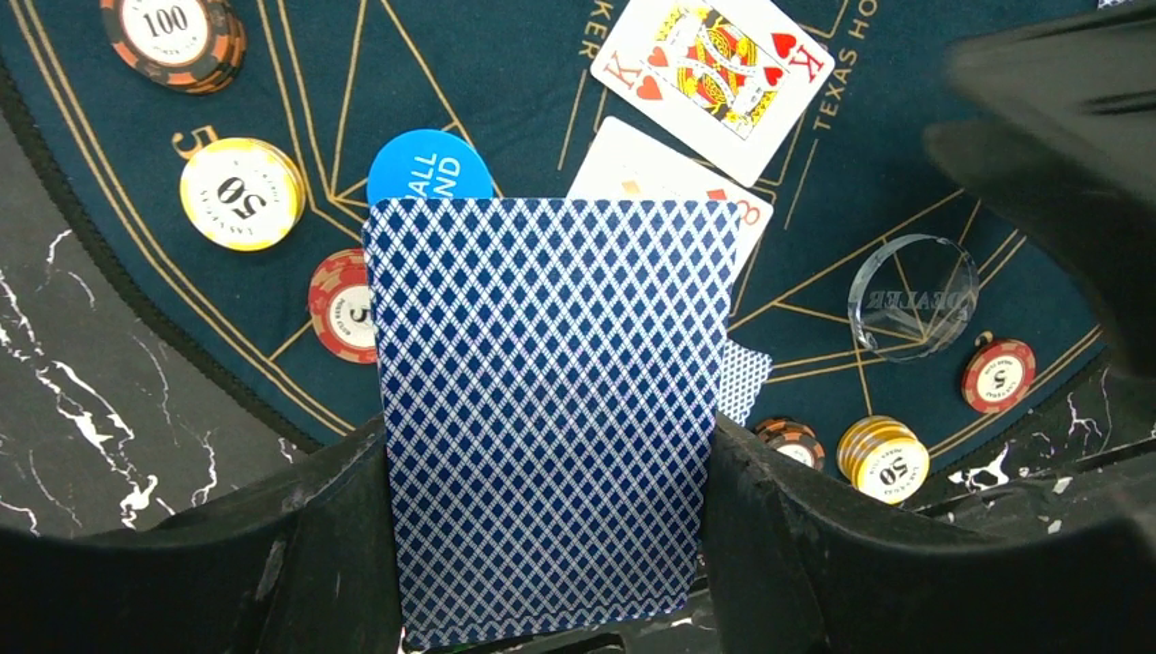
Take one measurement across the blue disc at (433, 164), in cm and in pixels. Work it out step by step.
Actual size ≈ 4.4 cm
Edges: (371, 168), (482, 162)
Size in pixels = sqrt((482 - 371)^2 + (168 - 162)^2) = 111 px
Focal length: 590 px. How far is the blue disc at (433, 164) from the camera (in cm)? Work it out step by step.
Depth = focal length * actual size / size in pixels = 590 * 4.4 / 111 = 23.4 cm
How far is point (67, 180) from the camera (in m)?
0.221
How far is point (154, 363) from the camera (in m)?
0.252
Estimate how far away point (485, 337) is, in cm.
10.4
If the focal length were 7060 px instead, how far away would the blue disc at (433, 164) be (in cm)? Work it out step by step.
Depth = focal length * actual size / size in pixels = 7060 * 4.4 / 111 = 279.9 cm
